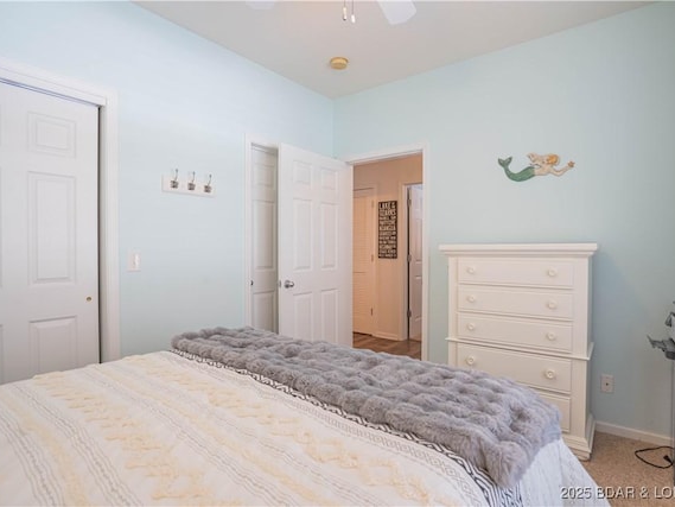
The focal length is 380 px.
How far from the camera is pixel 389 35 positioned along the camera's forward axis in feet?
8.53

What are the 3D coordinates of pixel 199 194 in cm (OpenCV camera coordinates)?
(-95, -41, 267)

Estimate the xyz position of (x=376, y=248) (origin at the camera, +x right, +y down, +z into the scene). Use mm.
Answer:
(534, -64, 5114)

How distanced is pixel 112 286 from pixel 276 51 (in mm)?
1996

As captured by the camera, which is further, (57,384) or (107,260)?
(107,260)

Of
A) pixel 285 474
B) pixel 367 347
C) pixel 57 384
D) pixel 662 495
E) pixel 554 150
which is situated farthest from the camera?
pixel 367 347

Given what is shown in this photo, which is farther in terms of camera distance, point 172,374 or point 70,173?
point 70,173

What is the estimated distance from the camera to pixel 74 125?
2.14m

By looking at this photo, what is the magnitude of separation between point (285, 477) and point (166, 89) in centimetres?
251

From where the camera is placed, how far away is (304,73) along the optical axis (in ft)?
10.5

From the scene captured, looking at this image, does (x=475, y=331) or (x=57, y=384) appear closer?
(x=57, y=384)

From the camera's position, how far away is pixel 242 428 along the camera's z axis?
98 cm

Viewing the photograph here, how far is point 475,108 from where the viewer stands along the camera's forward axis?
114 inches

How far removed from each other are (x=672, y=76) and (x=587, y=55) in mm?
496

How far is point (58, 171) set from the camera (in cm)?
208

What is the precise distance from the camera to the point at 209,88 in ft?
8.97

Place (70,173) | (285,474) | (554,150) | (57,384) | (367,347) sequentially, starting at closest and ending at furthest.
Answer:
1. (285,474)
2. (57,384)
3. (70,173)
4. (554,150)
5. (367,347)

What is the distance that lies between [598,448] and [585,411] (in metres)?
0.33

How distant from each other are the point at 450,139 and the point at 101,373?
275 centimetres

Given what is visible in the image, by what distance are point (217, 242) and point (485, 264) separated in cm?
186

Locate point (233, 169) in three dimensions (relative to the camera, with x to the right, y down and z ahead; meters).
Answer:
(-0.78, -0.63, 2.88)

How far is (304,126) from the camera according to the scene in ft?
11.4

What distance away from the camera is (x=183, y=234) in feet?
8.47
